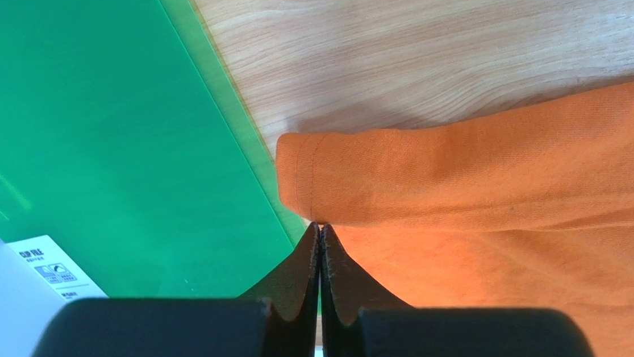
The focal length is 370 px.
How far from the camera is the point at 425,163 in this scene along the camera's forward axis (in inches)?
5.25

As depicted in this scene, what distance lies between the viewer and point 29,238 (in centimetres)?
27.2

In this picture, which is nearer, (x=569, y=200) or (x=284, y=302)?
(x=284, y=302)

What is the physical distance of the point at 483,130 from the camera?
12.9cm

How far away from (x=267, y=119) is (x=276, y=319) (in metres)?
0.132

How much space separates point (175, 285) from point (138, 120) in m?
0.130

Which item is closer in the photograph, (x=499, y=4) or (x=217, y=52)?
(x=499, y=4)

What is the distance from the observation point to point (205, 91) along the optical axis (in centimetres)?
16.3

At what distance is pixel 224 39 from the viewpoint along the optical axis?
148mm

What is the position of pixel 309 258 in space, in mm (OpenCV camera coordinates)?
(-2, 22, 102)

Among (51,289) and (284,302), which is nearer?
(284,302)

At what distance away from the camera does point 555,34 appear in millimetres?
113

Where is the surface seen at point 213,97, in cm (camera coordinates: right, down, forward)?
(-4.6, -3.6, 16.4)

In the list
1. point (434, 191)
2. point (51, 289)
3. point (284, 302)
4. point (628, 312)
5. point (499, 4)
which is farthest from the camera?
point (51, 289)

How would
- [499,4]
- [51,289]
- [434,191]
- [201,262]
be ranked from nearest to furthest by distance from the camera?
[499,4]
[434,191]
[201,262]
[51,289]

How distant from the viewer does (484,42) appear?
12.1cm

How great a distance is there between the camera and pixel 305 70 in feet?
0.476

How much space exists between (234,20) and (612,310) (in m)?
0.203

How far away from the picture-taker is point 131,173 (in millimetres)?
207

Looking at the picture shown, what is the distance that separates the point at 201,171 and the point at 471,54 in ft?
0.445

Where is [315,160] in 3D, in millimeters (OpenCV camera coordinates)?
(-1, -7, 140)

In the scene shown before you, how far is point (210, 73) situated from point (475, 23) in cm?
10.4

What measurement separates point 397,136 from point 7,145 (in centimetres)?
23.3
